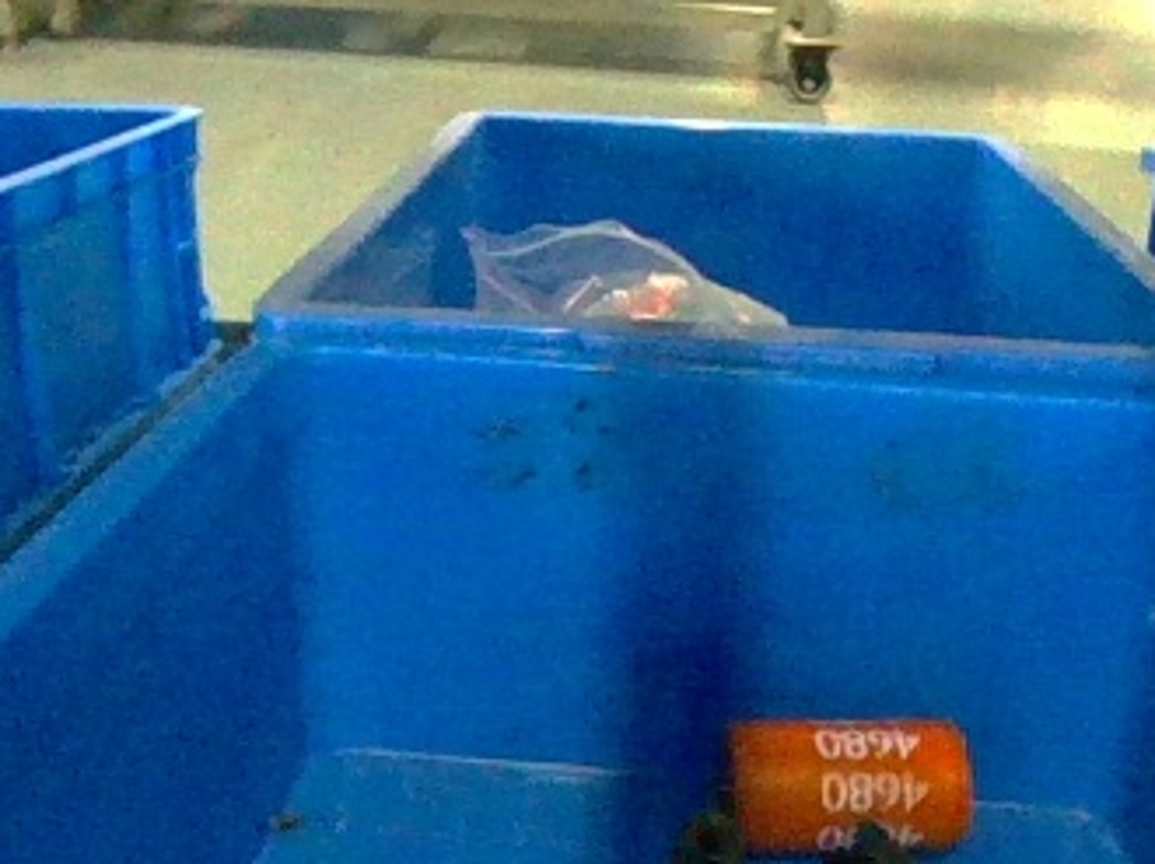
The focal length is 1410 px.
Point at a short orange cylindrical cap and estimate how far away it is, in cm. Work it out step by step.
Pixel: (852, 781)
Opposite edges: (733, 787), (971, 787)
Apparent size = 971 − 733 = 238 px
True size ≈ 7.7 cm
Distance from the camera = focal length × true size ÷ apparent size = 1410 × 7.7 ÷ 238 = 45.6 cm
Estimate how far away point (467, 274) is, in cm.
76.7
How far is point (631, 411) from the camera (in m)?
0.453
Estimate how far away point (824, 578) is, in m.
0.471
